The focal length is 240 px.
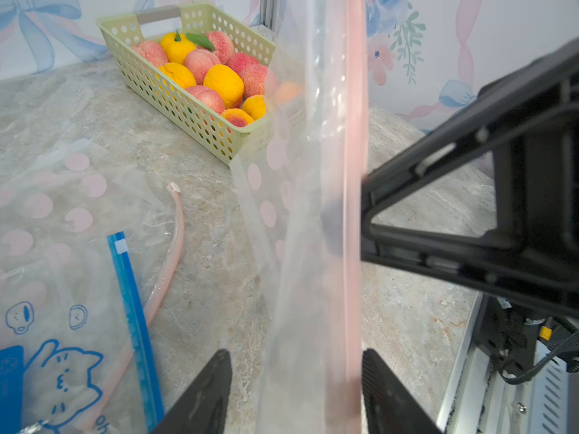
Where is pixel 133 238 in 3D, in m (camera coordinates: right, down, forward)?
(-0.180, 0.024, 0.288)

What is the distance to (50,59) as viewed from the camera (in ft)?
1.417

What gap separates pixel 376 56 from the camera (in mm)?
568

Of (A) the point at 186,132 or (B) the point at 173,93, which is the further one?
(A) the point at 186,132

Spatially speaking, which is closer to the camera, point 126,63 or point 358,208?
point 358,208

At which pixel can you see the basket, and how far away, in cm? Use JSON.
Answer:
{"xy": [187, 112], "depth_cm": 35.3}

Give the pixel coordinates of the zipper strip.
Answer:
(353, 150)

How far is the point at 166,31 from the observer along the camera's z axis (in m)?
0.478

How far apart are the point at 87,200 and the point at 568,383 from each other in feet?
2.084

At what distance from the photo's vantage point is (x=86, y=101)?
393 mm

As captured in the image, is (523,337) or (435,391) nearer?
(435,391)

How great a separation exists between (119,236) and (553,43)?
69.0 cm

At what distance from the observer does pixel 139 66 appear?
0.361m

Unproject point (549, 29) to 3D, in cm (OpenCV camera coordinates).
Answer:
(41.7, -28.1, 37.9)

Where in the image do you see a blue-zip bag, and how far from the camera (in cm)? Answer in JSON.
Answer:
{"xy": [67, 338], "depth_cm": 22.7}

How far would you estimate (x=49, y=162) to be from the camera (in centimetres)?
31.9

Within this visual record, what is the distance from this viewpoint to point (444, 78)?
0.502 meters

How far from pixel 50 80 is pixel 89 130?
13.1 centimetres

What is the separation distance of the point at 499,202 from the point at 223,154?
0.341 metres

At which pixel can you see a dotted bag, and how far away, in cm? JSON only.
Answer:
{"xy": [37, 204], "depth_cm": 28.7}

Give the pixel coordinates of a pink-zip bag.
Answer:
[312, 225]

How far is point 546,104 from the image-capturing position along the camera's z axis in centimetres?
5.2
